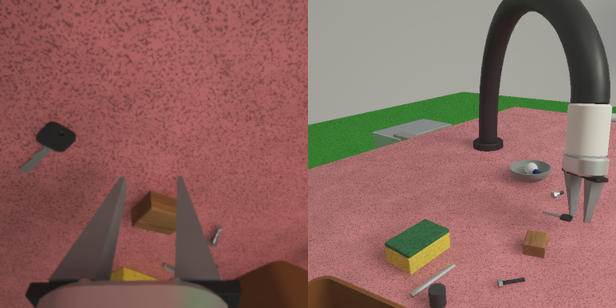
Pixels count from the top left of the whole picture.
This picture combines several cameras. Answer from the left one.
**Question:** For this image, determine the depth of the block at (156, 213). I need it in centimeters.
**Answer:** 22.8 cm

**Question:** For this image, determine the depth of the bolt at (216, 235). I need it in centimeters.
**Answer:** 29.5 cm

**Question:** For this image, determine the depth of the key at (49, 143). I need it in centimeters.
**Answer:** 18.6 cm

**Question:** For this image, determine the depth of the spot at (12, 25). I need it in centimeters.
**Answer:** 13.6 cm

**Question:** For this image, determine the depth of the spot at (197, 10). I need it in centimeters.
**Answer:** 13.4 cm

